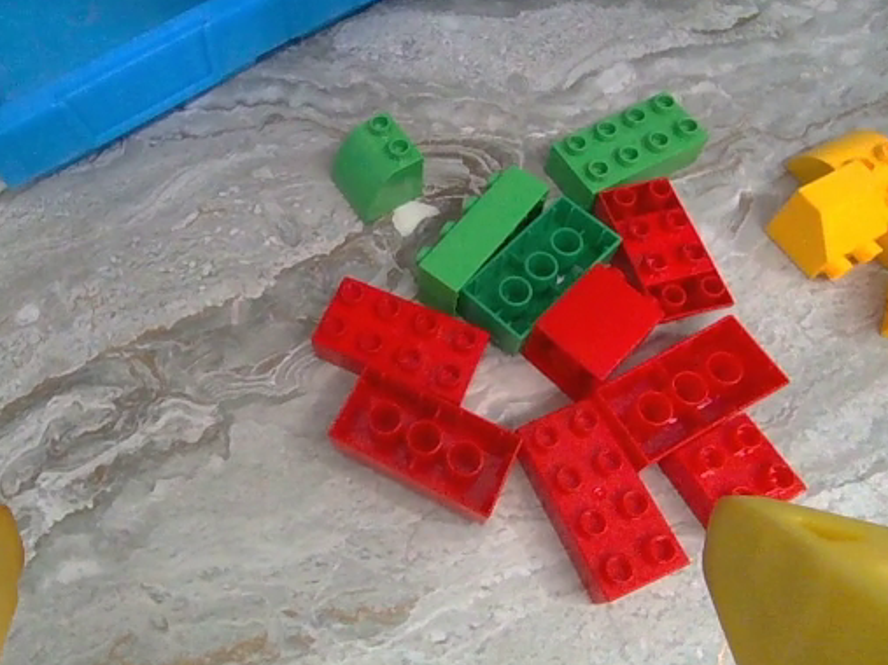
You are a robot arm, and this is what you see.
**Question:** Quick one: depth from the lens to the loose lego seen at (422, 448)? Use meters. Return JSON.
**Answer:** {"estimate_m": 0.254}

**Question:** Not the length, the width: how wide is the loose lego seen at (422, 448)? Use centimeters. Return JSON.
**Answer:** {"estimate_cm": 3.2}

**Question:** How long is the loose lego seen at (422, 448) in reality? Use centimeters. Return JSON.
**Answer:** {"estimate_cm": 6.4}

